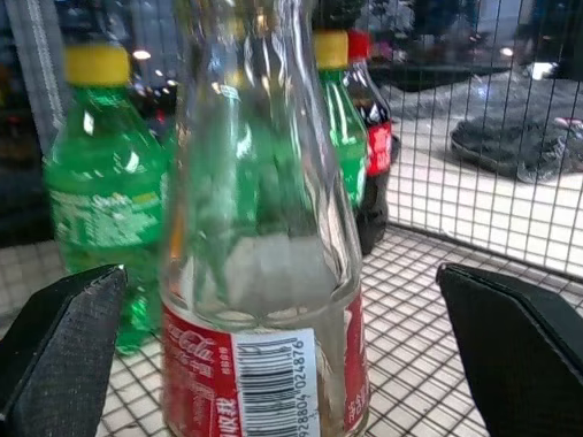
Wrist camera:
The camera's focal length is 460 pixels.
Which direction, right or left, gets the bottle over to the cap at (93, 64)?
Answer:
left
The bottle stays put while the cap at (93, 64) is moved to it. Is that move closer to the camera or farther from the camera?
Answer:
closer
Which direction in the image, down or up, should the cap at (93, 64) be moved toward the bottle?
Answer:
down
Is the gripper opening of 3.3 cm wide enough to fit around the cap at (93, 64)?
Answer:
yes
